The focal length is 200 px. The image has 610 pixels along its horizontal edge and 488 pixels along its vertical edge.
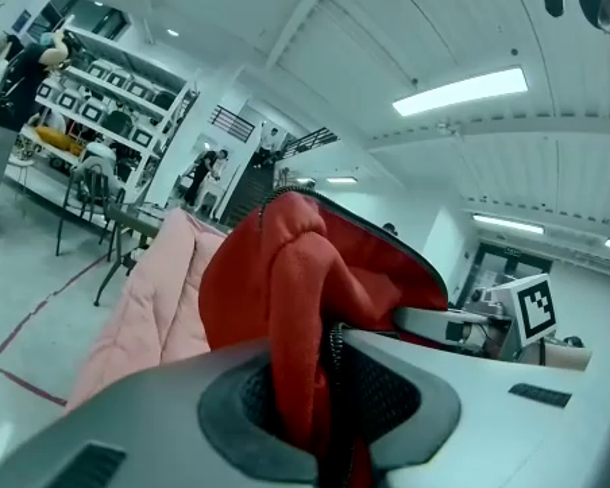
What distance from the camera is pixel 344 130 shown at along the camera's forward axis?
3.02 metres

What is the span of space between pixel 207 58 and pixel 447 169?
4623 mm

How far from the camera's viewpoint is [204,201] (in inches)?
173.50

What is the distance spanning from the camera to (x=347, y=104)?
102.39 inches

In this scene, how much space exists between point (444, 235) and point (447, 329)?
410.0 centimetres

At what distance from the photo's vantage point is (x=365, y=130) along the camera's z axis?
305.2 cm

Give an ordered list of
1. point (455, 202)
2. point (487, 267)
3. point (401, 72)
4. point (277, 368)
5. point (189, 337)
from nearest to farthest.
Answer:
point (277, 368) < point (189, 337) < point (401, 72) < point (455, 202) < point (487, 267)

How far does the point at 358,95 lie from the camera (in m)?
2.29

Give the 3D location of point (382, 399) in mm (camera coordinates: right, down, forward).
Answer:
(31, 66, 70)

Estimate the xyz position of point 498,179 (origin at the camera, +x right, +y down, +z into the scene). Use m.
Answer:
(2.905, -0.948, 2.223)

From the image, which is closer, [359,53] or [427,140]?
[359,53]

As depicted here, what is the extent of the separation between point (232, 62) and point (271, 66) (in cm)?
53.5

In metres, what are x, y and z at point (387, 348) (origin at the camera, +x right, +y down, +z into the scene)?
(0.037, 0.048, 0.083)

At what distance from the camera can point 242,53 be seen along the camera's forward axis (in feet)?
6.83

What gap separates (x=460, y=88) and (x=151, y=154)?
9.706 feet

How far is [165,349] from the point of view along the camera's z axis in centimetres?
53.9

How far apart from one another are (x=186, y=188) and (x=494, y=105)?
573.5 centimetres

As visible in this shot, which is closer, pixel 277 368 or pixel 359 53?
pixel 277 368

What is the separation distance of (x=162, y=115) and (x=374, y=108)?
8.551 feet

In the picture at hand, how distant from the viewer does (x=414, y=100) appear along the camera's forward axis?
1493mm

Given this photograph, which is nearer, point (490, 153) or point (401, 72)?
point (401, 72)

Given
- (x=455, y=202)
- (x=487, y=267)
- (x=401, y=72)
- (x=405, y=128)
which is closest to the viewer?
(x=401, y=72)

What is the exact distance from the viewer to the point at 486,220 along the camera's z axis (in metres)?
2.81
